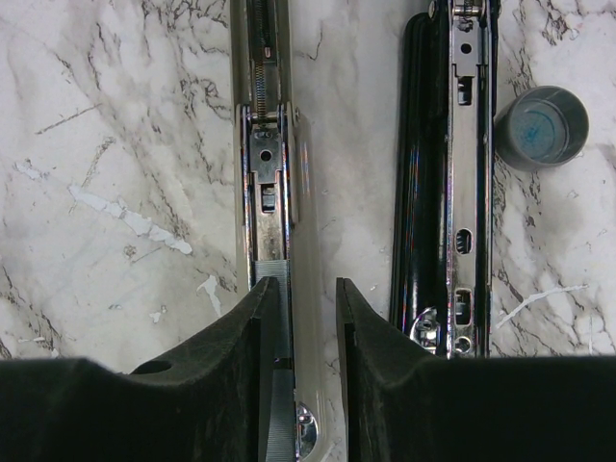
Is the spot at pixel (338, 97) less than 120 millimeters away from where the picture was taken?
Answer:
no
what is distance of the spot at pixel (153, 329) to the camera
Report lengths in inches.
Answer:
7.3
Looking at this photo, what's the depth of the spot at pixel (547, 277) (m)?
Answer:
0.175
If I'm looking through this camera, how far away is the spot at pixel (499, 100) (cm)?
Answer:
17.6
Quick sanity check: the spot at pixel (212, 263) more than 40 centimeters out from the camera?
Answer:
no
